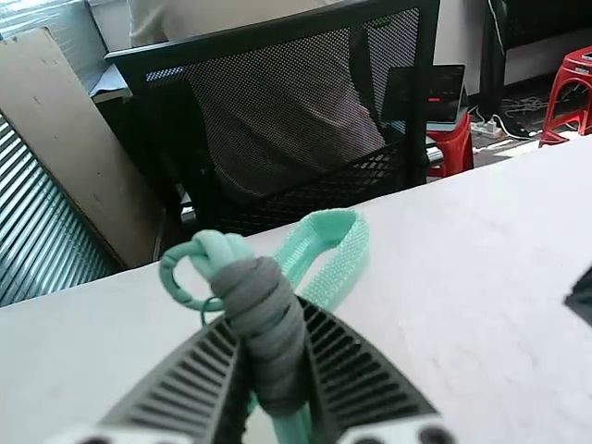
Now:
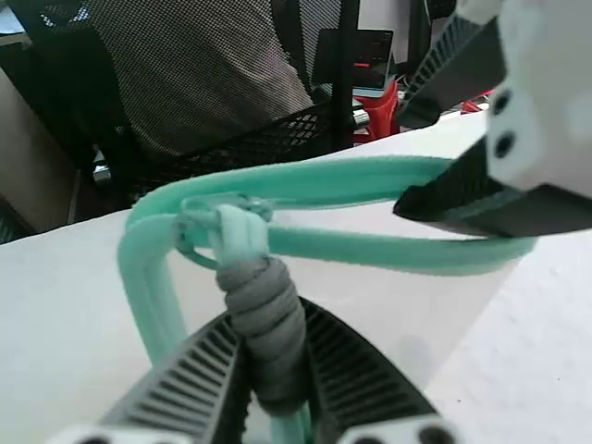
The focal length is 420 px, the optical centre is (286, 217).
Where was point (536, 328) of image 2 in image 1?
out of view
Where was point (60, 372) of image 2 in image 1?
hidden
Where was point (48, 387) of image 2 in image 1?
hidden
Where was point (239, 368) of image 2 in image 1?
on the gripper
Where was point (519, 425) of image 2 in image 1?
out of view
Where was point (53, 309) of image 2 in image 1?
[135, 340]
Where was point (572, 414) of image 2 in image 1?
out of view
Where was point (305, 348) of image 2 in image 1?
on the gripper
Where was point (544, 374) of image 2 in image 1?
out of view
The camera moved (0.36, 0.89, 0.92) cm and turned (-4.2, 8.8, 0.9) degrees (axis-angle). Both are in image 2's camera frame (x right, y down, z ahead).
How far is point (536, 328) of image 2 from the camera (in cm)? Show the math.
Match in image 1: out of view, so can't triangulate
Depth ≈ 29.7 cm
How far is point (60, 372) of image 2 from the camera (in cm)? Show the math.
Match in image 1: hidden, so can't triangulate
Depth ≈ 30.2 cm
